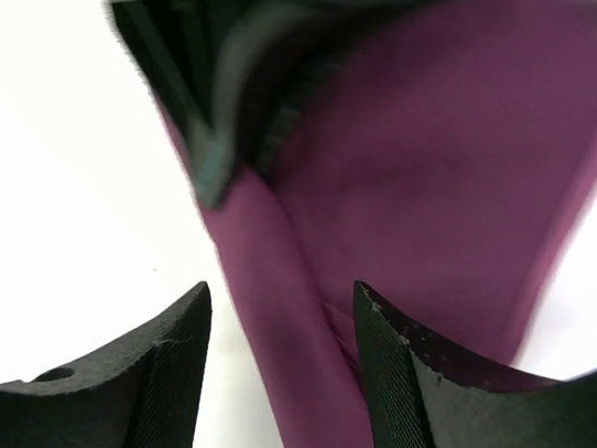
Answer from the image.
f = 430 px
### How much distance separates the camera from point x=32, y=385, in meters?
Approx. 0.066m.

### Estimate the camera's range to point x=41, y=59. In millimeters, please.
Approx. 180mm.

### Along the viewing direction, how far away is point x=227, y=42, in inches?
Approx. 4.3in.

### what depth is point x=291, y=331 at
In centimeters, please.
Approx. 17.7cm.

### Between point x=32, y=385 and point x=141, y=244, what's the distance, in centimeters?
Approx. 12.8cm.

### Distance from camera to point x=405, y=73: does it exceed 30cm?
No.

